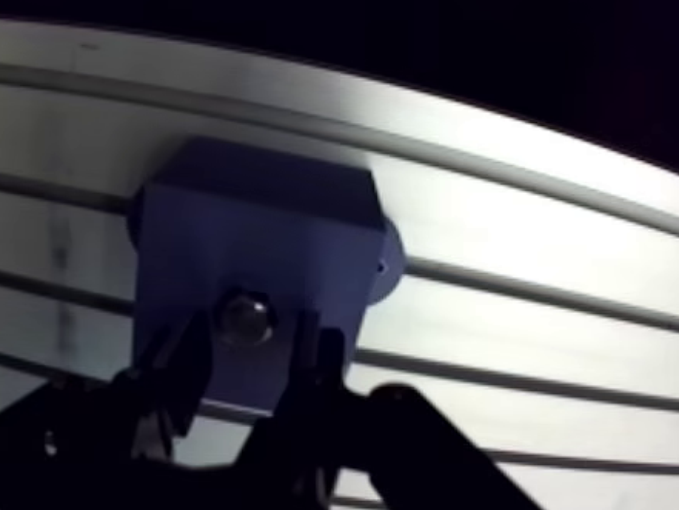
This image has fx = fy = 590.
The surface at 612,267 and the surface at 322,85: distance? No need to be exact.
16 cm
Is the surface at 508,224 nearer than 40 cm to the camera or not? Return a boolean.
true
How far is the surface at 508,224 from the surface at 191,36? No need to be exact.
16 cm
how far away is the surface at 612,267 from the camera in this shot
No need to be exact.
26 cm
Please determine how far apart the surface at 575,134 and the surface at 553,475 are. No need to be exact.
20 cm
